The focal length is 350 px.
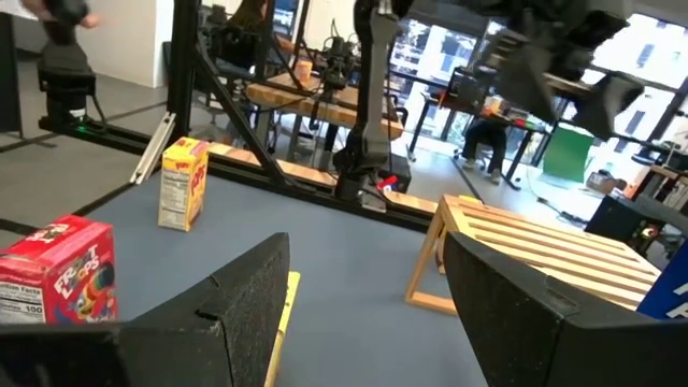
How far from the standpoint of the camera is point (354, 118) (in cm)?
165.6

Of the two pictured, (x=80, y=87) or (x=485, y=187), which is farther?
(x=485, y=187)

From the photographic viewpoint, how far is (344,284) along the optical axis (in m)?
0.506

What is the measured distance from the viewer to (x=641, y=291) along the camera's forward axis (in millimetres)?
334

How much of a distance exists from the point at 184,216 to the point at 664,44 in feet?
16.901

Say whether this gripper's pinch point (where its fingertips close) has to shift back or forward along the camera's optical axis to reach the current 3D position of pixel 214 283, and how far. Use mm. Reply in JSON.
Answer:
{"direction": "back", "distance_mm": 39}

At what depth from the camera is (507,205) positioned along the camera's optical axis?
347.2 cm

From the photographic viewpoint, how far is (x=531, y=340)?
66 millimetres

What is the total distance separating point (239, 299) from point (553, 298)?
0.194 feet

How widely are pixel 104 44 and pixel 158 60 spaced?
483mm

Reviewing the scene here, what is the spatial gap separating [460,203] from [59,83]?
30.37 inches

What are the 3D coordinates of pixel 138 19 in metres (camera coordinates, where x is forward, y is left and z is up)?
(3.321, 1.985, 1.644)

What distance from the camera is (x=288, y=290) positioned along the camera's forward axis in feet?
0.916

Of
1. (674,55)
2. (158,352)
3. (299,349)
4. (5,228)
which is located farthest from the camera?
(674,55)

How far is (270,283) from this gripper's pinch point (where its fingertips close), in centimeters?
3.9

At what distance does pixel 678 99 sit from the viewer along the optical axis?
3722mm

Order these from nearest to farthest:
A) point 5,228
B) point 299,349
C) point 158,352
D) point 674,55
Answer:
point 158,352 < point 299,349 < point 5,228 < point 674,55

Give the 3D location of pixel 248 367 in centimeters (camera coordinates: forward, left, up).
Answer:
(6.9, 1.9, -3.6)

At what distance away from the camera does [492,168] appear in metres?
4.240

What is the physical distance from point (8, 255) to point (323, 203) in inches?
20.04

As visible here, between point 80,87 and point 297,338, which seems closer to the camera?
point 297,338

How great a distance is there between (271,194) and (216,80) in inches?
9.45

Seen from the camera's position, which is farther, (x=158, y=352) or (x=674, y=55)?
(x=674, y=55)

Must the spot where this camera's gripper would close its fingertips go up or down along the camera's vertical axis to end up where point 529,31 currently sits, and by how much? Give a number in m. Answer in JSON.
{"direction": "up", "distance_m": 0.178}

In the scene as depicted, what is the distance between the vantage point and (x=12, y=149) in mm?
2192

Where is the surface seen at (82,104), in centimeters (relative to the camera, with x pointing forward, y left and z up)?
(71.4, 54.4, 17.6)

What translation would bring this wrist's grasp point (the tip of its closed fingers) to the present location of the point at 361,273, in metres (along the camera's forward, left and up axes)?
(0.432, -0.020, -0.114)
